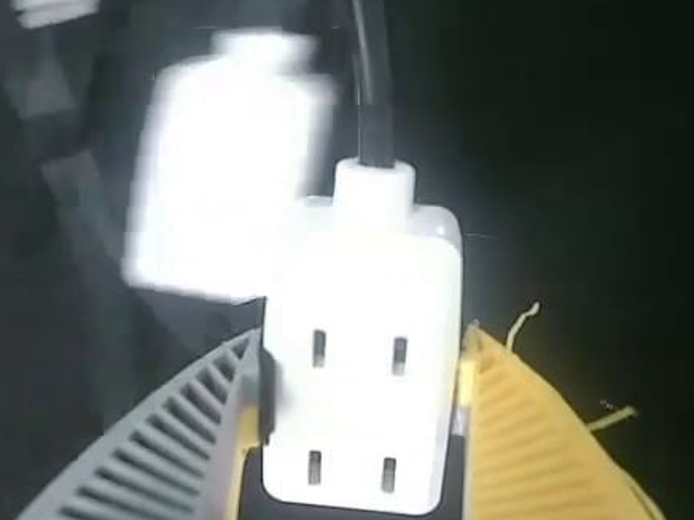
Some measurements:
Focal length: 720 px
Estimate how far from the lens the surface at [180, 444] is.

From the lens, the surface at [180, 444] is about 10.0 centimetres away.

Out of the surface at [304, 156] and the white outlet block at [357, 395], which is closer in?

Of the surface at [304, 156] and the white outlet block at [357, 395], nearest the camera position is the white outlet block at [357, 395].

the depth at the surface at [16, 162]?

Along the camera's viewing axis, the surface at [16, 162] is 17.3 centimetres out.

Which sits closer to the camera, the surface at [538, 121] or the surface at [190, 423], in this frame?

Depth-wise, of the surface at [538, 121] and the surface at [190, 423], the nearer is the surface at [190, 423].

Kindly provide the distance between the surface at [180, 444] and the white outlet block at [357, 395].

The surface at [180, 444] and the white outlet block at [357, 395] sit about 3.5 centimetres from each other.

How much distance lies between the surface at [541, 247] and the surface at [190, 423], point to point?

The surface at [190, 423] lies at a distance from the surface at [541, 247] of about 10.9 centimetres.

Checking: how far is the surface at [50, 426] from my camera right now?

The camera sees the surface at [50, 426] at a depth of 20.4 centimetres.

